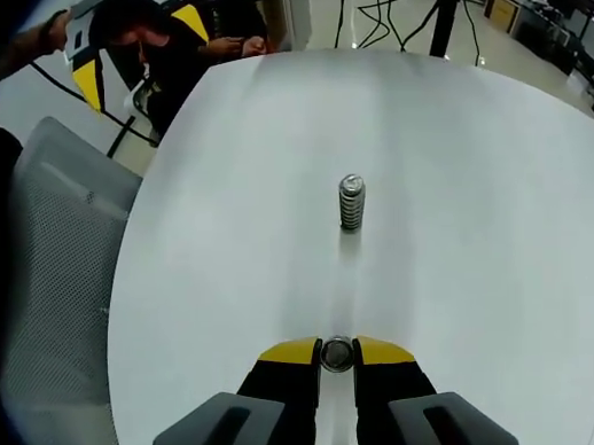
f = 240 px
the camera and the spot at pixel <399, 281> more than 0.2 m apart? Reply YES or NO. NO.
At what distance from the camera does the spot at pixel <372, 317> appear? Approx. 0.151 m.
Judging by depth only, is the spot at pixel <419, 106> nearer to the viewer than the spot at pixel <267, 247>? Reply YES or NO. NO.
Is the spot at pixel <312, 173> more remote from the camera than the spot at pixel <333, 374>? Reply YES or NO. YES.
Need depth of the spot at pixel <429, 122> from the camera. Approx. 0.218 m.
